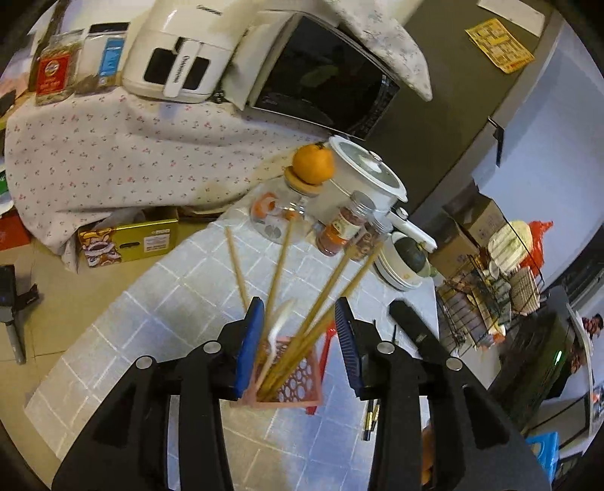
- distance to point <325, 71> minus distance to point <356, 433> (mm): 155
- point <356, 433> to point <298, 156> straight line (mm): 470
- camera depth of point <131, 352> (mm): 206
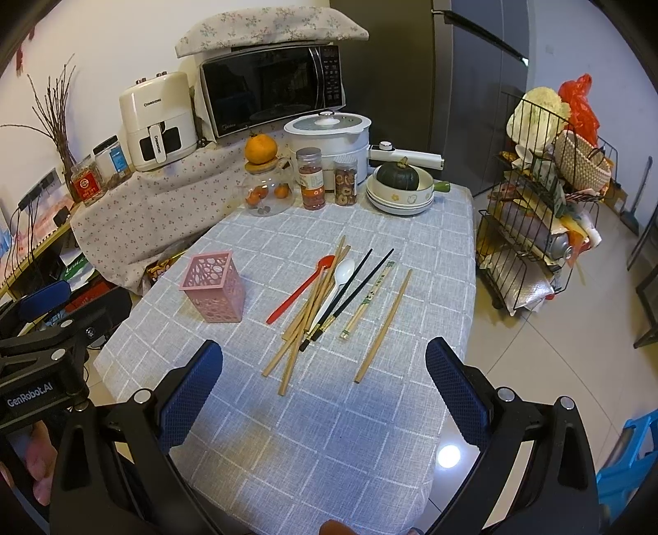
- distance to point <260, 102> minus distance to point <404, 296> (mm): 185
- point <260, 102> to point <404, 296> straight line (mm): 657
- camera depth of point <452, 177> (mm): 828
